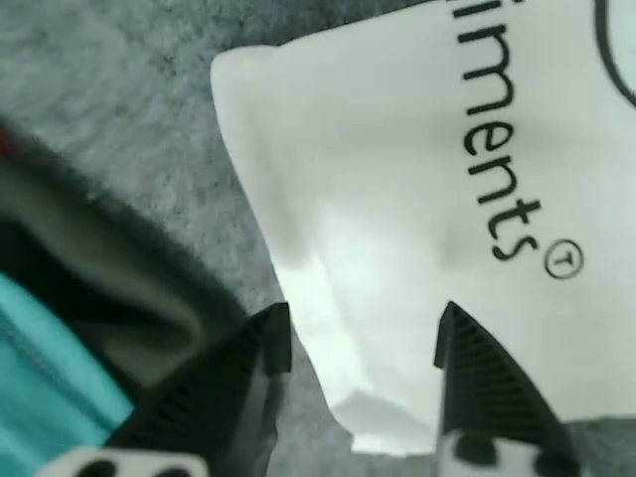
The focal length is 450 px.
Q: How far are point (401, 358) and point (240, 28) from each other (m)?
A: 0.121 metres
Q: I'm trying to figure out if point (485, 64) or point (401, 358) is closer to the camera. Which?
A: point (485, 64)
Q: How much distance separates the camera from point (240, 28) (m)?
A: 0.124 metres
Q: Looking at this photo, what's the depth of point (612, 68) (m)?
A: 0.129 metres
Q: How far is point (249, 176) from where the picture was taken (m)?
A: 0.139 metres
Q: Could you work out the distance between point (249, 176) and point (485, 64) (m)?
A: 0.076 metres
